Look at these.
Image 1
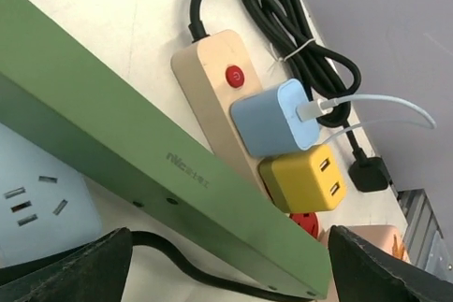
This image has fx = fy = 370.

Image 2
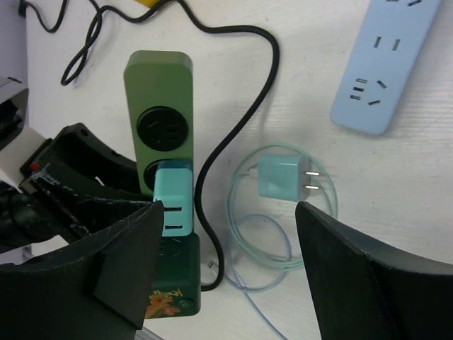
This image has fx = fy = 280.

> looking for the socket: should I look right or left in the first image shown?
left
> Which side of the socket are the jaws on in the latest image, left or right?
left
